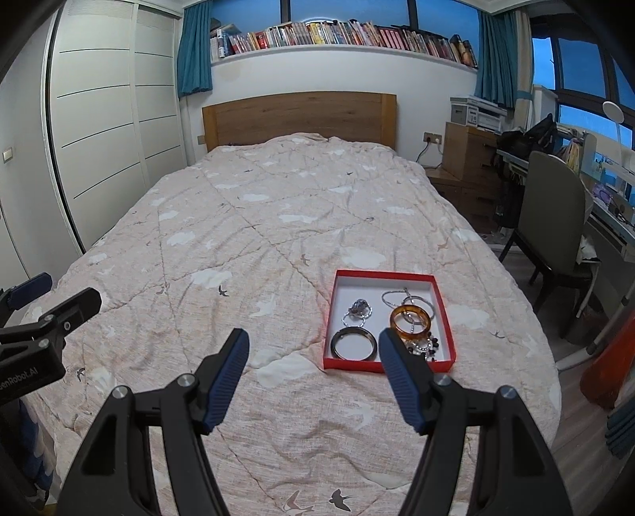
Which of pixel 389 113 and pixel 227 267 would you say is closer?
pixel 227 267

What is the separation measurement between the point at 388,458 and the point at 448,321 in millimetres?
240

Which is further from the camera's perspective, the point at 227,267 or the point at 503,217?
the point at 503,217

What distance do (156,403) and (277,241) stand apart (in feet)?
1.94

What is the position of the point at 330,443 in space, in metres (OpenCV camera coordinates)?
(0.020, 0.225, 0.250)

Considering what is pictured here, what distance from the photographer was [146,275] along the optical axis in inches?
20.74

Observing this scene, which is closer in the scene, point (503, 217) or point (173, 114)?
point (503, 217)

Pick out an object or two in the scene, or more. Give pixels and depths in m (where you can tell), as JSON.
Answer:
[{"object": "dark ring bangle", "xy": [354, 344]}, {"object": "wooden headboard", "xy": [298, 115], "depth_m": 1.622}, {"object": "grey chair", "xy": [556, 214]}, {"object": "amber bangle", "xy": [410, 318]}, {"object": "red-rimmed white tray", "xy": [442, 318], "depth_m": 0.382}, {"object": "bed", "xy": [278, 206], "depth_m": 0.835}]

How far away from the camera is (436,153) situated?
173.1 cm

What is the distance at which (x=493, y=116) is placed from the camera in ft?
3.96

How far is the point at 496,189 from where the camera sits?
1420mm

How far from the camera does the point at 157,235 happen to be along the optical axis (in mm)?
719

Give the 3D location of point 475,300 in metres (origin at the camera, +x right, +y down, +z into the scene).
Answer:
(0.332, 0.068, 0.419)

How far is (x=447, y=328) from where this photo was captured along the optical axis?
1.160ft

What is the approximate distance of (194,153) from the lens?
1901mm

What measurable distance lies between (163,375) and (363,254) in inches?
19.87

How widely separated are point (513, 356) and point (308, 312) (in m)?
0.40

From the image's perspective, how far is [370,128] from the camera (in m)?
1.63
